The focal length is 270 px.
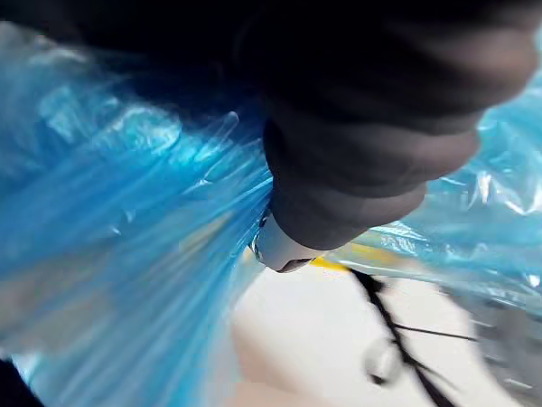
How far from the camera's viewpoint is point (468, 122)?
0.212 feet

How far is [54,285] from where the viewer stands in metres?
0.115

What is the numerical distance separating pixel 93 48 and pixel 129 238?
0.076 meters

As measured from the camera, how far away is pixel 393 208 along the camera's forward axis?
0.089 metres

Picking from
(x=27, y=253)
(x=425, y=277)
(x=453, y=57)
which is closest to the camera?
(x=453, y=57)

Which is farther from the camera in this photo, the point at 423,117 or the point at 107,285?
the point at 107,285

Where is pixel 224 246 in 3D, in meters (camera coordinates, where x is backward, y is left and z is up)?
(-0.123, 0.021, -0.020)

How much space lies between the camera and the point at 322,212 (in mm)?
93

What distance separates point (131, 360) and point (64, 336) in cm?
2.8

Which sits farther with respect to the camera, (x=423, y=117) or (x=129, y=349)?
(x=129, y=349)

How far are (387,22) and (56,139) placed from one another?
138mm

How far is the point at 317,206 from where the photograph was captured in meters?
0.089

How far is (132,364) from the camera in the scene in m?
0.116

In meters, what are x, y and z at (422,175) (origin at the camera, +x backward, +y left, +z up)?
(-0.077, -0.042, 0.008)

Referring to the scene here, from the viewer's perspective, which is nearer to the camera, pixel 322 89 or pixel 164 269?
pixel 322 89

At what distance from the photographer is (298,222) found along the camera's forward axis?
0.101 m

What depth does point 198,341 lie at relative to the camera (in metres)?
0.131

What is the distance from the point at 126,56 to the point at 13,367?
190 millimetres

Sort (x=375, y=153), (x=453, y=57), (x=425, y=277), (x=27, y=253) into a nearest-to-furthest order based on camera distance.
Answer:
1. (x=453, y=57)
2. (x=375, y=153)
3. (x=27, y=253)
4. (x=425, y=277)

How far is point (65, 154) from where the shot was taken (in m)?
0.127

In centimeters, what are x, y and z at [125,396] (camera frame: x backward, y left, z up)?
(-11.6, 6.4, -8.5)

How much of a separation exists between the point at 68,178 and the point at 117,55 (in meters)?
0.056
